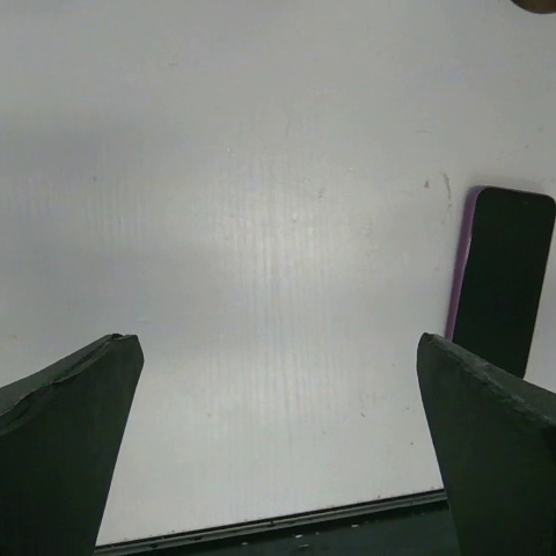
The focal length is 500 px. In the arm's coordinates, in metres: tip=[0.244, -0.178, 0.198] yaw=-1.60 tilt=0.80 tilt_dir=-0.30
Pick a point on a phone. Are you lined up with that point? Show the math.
Phone: at (510, 217)
Going straight down, the gripper lands at: (203, 281)
Error right in the image ≈ 0.219 m
Error up in the image ≈ 0.043 m
Image right, in the arm's axes = (cos(yaw), sin(yaw)) = (cos(-1.60), sin(-1.60)) = (-0.029, -1.000)
Image up, in the arm's axes = (-sin(yaw), cos(yaw)) = (1.000, -0.029)
Move = error right × image right + error up × image up = 0.219 × (-0.029, -1.000) + 0.043 × (1.000, -0.029) = (0.037, -0.220) m
Target = tip + move = (0.244, -0.178) + (0.037, -0.220) = (0.281, -0.398) m
Length of the move = √(0.037² + (-0.220)²) = 0.223 m
Lined up (within 0.02 m)? 0.223 ≥ 0.02, so no
